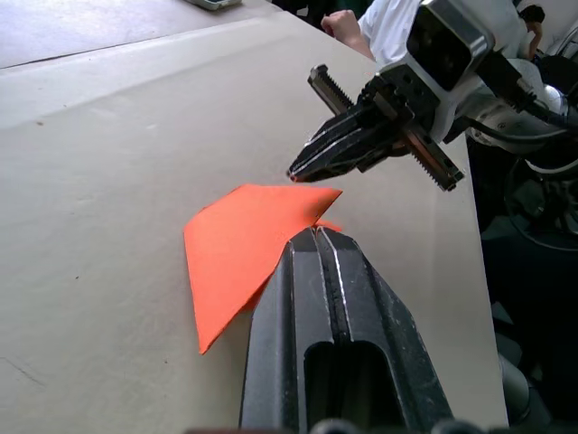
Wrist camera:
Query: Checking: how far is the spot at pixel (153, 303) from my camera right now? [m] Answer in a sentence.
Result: From where the picture was taken, the spot at pixel (153, 303) is about 0.177 m away.
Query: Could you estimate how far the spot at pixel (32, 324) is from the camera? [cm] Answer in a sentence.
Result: Looking through the camera, the spot at pixel (32, 324) is about 15.1 cm away.
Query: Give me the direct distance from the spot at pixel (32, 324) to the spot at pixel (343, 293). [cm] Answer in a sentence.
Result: Going straight from the spot at pixel (32, 324) to the spot at pixel (343, 293) covers 15.1 cm.
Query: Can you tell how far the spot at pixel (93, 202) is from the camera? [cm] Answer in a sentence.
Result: The spot at pixel (93, 202) lies at roughly 20.8 cm from the camera.
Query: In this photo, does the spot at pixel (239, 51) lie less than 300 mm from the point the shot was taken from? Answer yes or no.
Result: no
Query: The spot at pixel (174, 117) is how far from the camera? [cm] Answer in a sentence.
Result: Relative to the camera, the spot at pixel (174, 117) sits at a depth of 30.2 cm.
